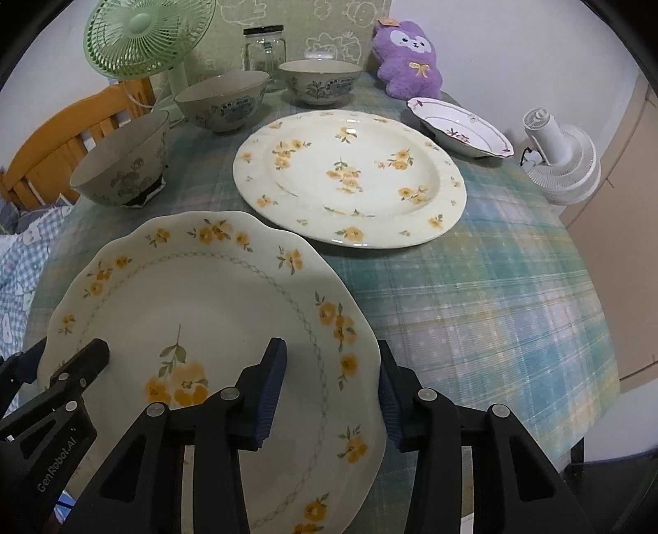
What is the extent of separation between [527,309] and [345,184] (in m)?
0.201

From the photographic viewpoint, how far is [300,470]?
3.95 inches

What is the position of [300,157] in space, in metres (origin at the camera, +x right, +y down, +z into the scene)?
(-0.027, -0.124, 0.229)

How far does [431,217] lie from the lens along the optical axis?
16.8 cm

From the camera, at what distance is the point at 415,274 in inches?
7.16

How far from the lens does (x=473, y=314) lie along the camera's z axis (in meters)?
0.167

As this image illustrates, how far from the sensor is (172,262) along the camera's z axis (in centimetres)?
14.7

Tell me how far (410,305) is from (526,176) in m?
0.344

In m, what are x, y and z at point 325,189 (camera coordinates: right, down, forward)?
(-0.001, -0.080, 0.211)

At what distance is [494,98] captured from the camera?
46.0cm

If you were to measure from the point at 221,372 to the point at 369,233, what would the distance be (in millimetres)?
122

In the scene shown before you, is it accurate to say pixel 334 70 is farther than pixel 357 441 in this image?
Yes

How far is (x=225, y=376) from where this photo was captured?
0.417 feet

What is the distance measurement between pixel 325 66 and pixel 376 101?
11.0 centimetres

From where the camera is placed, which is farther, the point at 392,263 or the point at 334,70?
the point at 334,70

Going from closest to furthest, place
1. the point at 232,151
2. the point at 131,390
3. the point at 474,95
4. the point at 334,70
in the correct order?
the point at 131,390 → the point at 232,151 → the point at 334,70 → the point at 474,95

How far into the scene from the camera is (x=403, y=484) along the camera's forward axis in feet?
0.360

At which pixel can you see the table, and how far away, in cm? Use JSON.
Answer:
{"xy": [473, 296], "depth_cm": 17.5}

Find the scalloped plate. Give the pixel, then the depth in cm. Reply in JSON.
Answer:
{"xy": [198, 321], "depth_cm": 14.1}

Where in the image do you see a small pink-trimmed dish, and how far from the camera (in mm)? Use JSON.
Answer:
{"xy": [461, 127], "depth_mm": 323}

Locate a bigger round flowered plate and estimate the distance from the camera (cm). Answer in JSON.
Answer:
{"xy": [350, 177], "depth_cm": 22.4}
